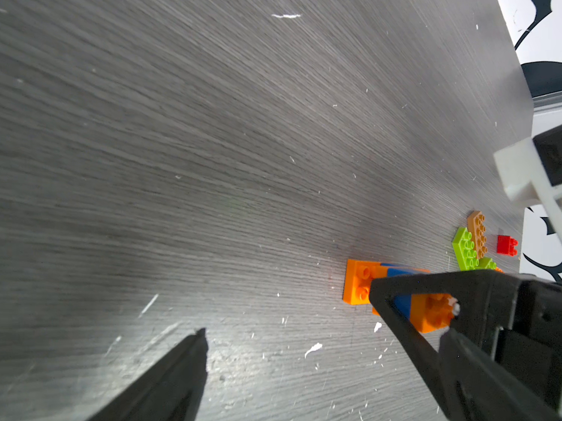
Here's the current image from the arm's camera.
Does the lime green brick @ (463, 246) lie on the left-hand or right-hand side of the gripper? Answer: Right
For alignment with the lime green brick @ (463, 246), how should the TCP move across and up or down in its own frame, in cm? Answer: 19.7 cm right, 10.5 cm down
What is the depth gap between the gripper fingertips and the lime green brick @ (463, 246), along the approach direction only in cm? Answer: 21.5 cm
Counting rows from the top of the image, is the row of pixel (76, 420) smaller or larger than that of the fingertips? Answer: Larger
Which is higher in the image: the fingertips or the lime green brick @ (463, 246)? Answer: The lime green brick @ (463, 246)
